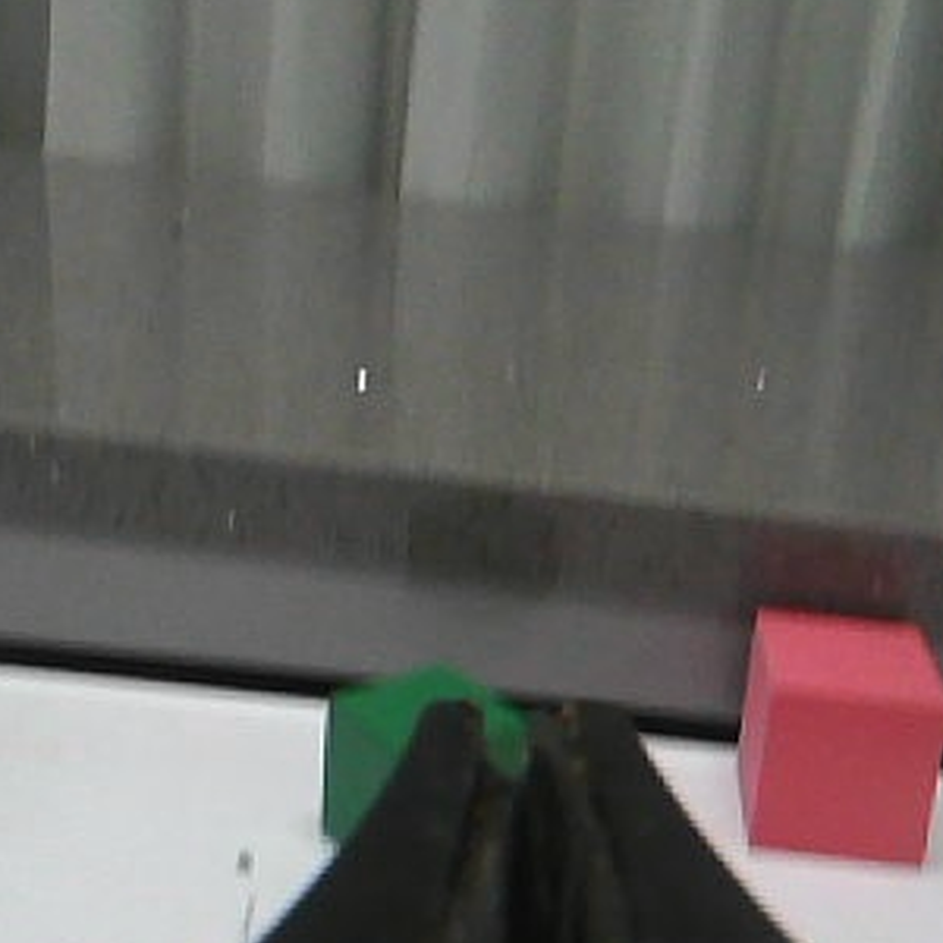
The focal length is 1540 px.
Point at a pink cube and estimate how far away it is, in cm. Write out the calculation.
Position in the image: (847, 699)
Edges: (831, 852), (857, 620)
Size in pixels = √((857 - 831)² + (852 - 620)²) = 233 px
Real size ≈ 8.3 cm
Depth = focal length × real size / size in pixels = 1540 × 8.3 / 233 = 54.9 cm
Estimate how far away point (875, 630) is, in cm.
56.0
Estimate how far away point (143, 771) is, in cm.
53.9
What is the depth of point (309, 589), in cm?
59.1
